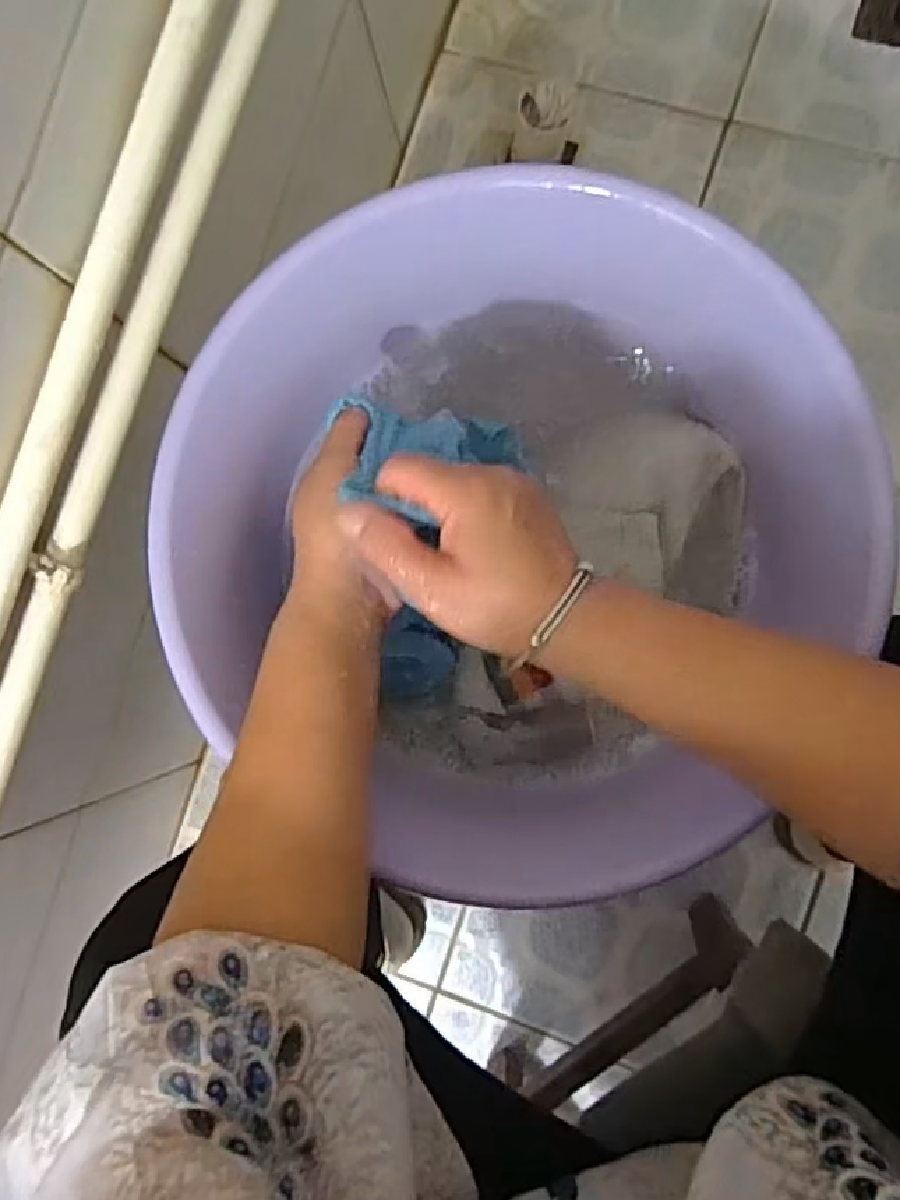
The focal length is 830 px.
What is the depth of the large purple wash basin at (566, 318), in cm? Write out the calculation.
Opposite edges: (146, 536), (899, 536)
Actual span: about 42.6 cm
Span in pixels = 899 - 146 = 753 px
Depth = focal length * actual span / span in pixels = 830 * 42.6 / 753 = 47.0 cm
